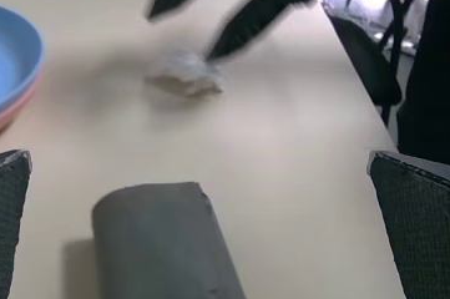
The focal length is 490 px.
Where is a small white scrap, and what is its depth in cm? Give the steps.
Position in the image: (183, 72)
Edges: (148, 74), (220, 74)
Size in pixels = 220 - 148 = 72 px
Actual size ≈ 5.6 cm
Depth = focal length * actual size / size in pixels = 490 * 5.6 / 72 = 38.1 cm
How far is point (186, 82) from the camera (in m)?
0.372
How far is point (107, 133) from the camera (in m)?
0.327
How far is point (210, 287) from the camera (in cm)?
19.2
